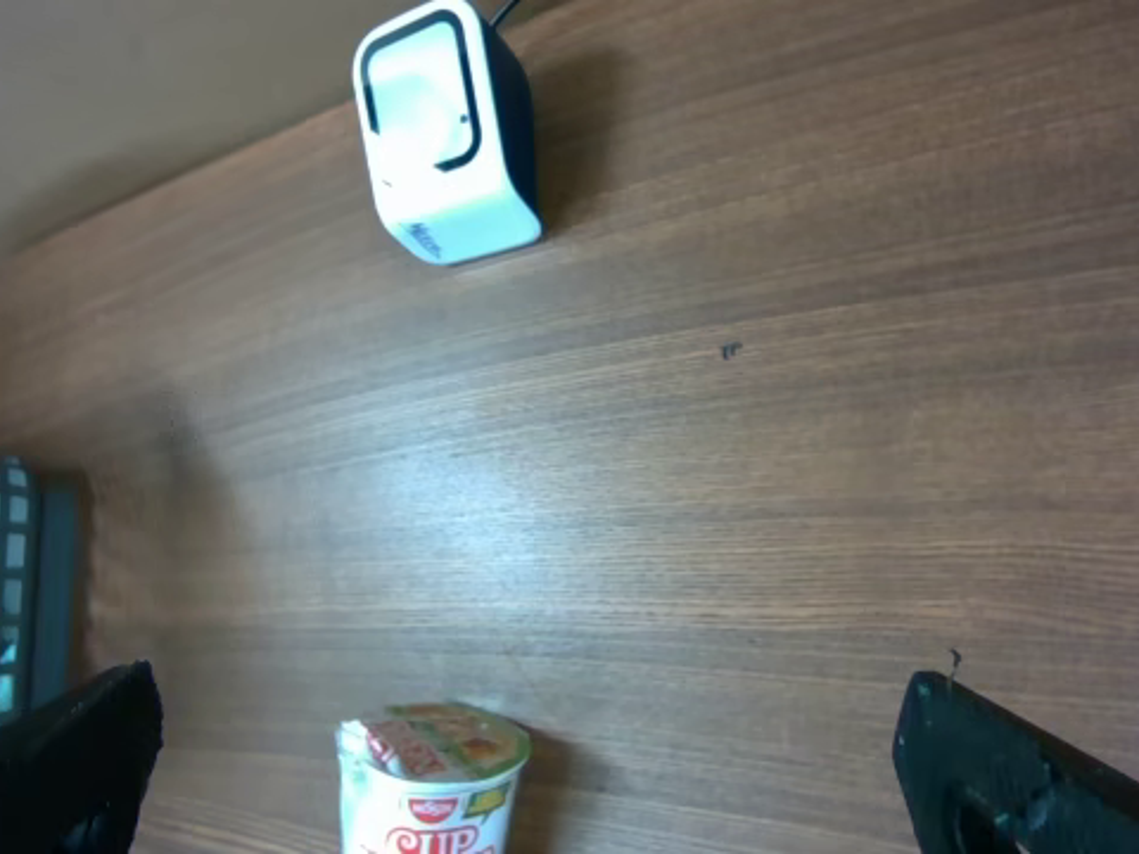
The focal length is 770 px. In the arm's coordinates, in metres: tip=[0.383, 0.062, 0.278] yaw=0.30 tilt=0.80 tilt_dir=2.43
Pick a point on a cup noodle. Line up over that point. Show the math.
Cup noodle: at (430, 757)
Spot straight below the gripper: (837, 630)
Gap right in the picture ≈ -0.179 m
Gap up in the picture ≈ -0.062 m
Picture right, in the arm's axes = (cos(yaw), sin(yaw)) = (cos(0.30), sin(0.30)) = (0.955, 0.296)
Picture up, in the arm's axes = (-sin(yaw), cos(yaw)) = (-0.296, 0.955)
Move = gap right * picture right + gap up * picture up = -0.179 * (0.955, 0.296) + (-0.062) * (-0.296, 0.955) = (-0.153, -0.112) m
Goal = tip + move = (0.383, 0.062) + (-0.153, -0.112) = (0.230, -0.050) m
Length of the move = sqrt((-0.153)^2 + (-0.112)^2) = 0.190 m
Lined up before moving (within 0.02 m)? 0.190 >= 0.02, so no
